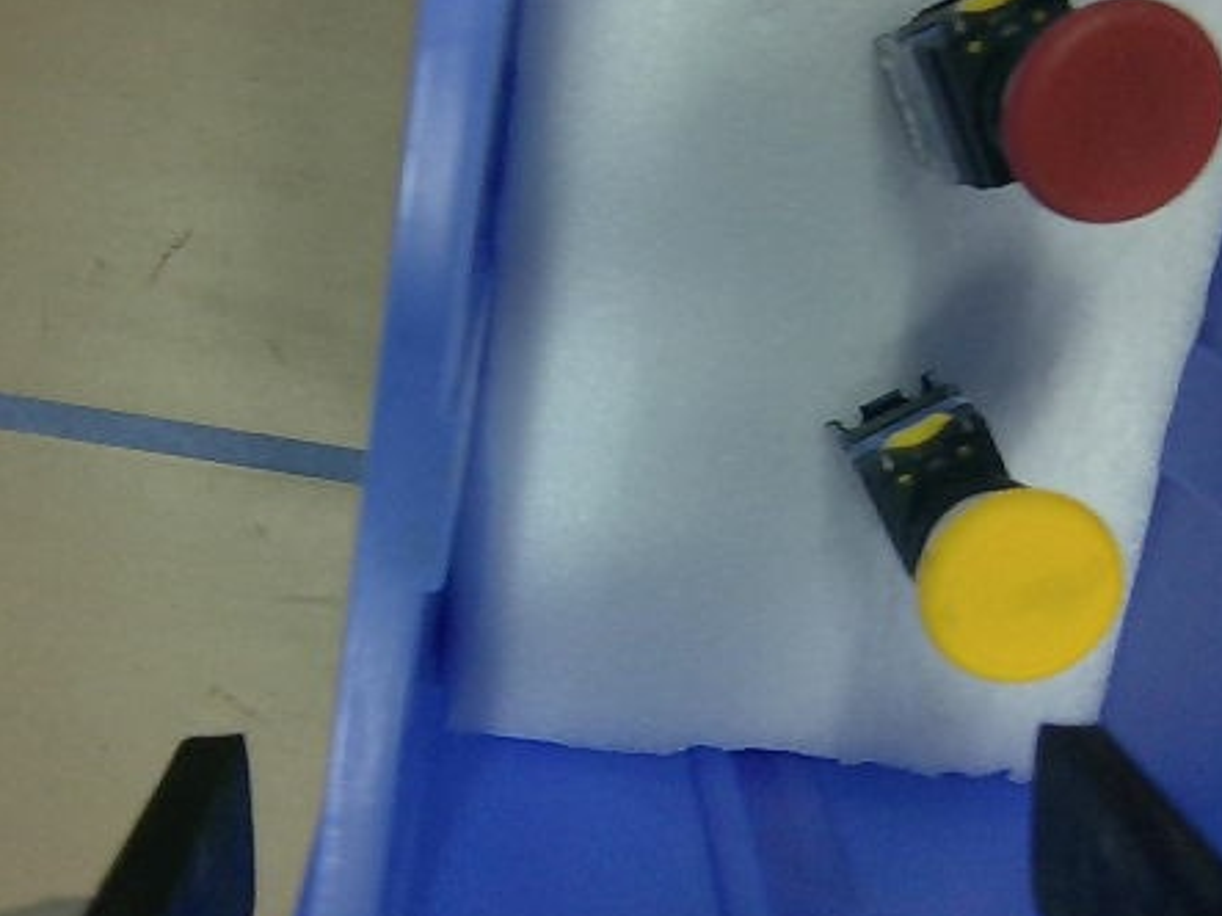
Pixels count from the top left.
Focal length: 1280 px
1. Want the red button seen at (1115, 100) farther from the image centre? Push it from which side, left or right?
left
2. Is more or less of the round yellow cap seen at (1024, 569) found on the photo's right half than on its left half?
more
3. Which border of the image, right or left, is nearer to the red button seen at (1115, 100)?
right
